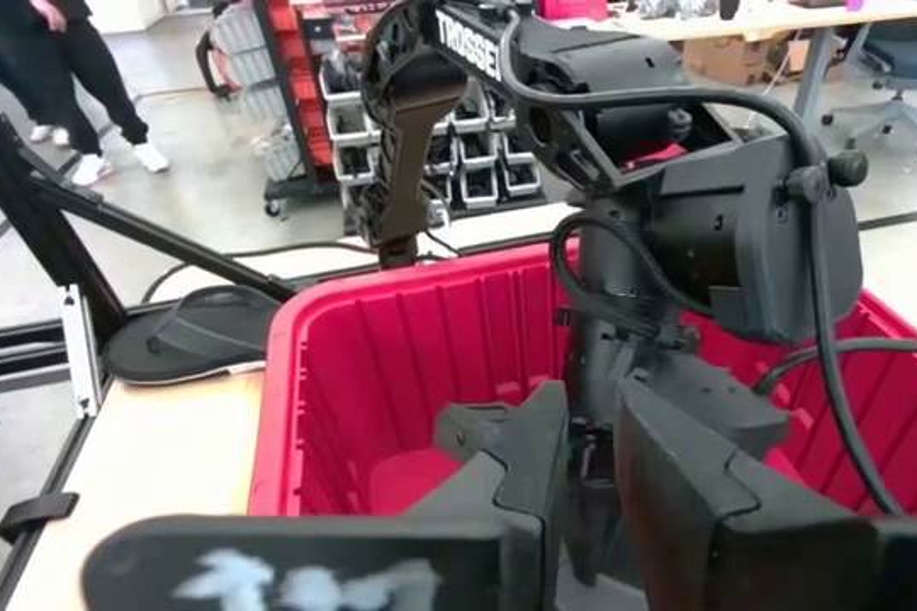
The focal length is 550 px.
Question: what's the forward distance to the bin seen at [398, 341] from the fingertips along the gripper's pointing direction
Answer in centimeters.
Answer: ~33.3 cm

Question: how far is the bin seen at [398, 341] off the gripper centerline, left or right (centimeters)?
Answer: 12.6 cm left

